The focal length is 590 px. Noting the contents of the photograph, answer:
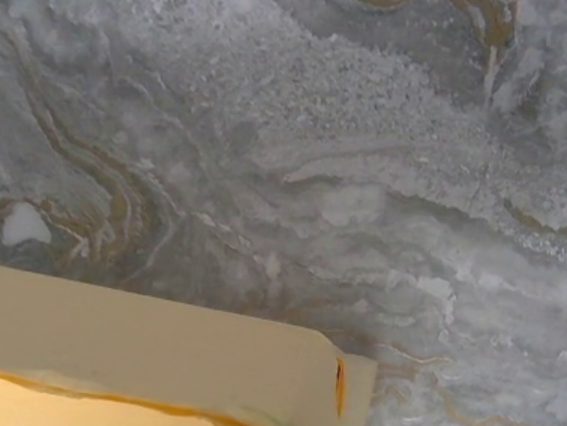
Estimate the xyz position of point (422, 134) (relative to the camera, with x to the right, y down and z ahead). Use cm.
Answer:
(5.1, -2.9, 21.9)

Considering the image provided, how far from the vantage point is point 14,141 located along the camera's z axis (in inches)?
9.71

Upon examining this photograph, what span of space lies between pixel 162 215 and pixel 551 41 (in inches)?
6.24

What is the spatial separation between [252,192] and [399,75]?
70 millimetres

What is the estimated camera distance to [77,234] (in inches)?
9.32

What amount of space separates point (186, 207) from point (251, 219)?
26 millimetres

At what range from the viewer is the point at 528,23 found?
21.8cm

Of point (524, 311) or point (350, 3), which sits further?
point (350, 3)

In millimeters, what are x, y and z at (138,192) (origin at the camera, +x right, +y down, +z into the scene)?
(-57, -8, 235)

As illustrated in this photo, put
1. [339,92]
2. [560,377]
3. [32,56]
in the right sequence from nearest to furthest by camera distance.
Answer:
[560,377] → [339,92] → [32,56]

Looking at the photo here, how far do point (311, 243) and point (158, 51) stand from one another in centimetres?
9.9

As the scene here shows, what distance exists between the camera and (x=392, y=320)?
21.2cm

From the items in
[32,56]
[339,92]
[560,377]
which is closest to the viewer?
[560,377]

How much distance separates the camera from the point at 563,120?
0.211 m

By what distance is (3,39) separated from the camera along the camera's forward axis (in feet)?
0.831

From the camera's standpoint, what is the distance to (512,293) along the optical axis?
206mm

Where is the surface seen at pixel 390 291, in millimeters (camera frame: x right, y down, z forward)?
(39, 29, 213)

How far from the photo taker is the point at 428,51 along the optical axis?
0.223 m

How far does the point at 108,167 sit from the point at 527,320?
0.170m

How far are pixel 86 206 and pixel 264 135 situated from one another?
78mm

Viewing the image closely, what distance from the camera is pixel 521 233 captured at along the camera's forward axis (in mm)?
209

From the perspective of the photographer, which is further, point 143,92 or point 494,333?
point 143,92
